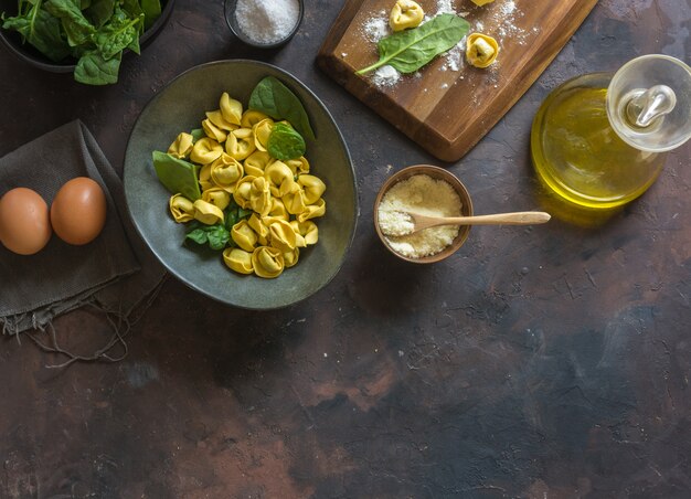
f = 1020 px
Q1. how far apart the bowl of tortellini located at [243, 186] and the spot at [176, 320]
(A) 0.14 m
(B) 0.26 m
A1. (A)

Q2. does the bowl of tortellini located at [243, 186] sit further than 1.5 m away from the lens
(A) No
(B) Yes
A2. (A)

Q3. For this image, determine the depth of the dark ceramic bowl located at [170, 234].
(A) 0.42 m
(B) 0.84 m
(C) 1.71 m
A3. (B)

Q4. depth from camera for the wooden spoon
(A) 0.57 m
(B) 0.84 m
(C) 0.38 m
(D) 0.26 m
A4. (B)

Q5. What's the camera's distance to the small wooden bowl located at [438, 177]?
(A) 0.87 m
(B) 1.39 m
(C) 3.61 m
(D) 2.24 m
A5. (A)

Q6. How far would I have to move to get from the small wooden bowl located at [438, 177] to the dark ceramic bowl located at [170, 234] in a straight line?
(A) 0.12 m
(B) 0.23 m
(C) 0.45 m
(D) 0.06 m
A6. (B)

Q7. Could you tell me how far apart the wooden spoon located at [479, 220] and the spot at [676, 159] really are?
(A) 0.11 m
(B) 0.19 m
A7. (B)

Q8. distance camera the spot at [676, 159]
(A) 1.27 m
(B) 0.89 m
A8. (B)

